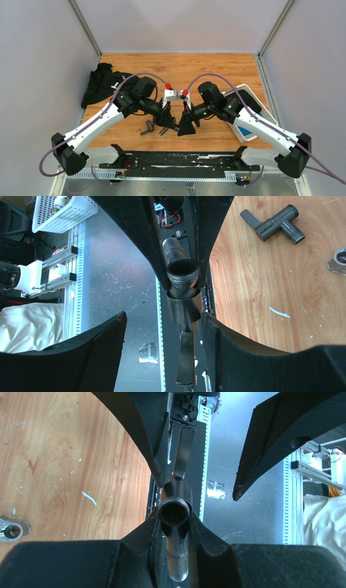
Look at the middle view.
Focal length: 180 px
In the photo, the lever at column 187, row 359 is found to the right of the gripper.
